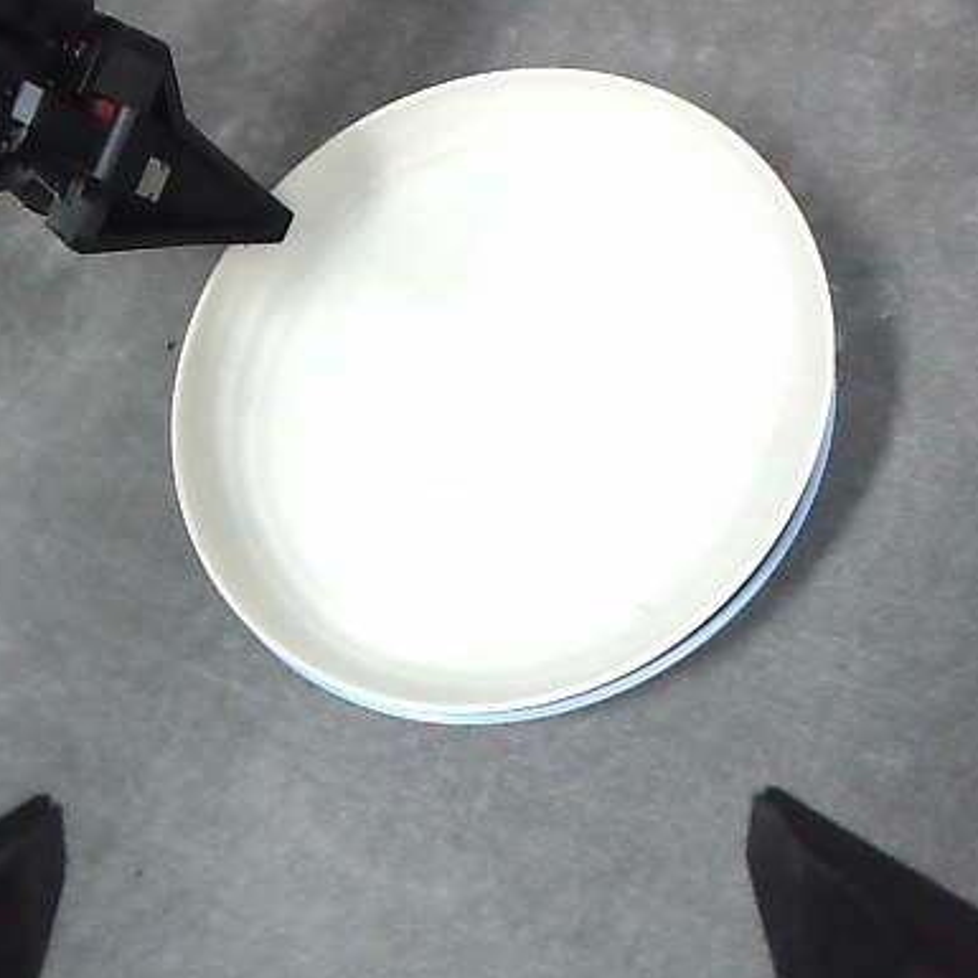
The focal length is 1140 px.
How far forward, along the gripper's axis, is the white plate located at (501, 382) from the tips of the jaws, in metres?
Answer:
0.266
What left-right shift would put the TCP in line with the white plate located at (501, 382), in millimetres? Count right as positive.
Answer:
31
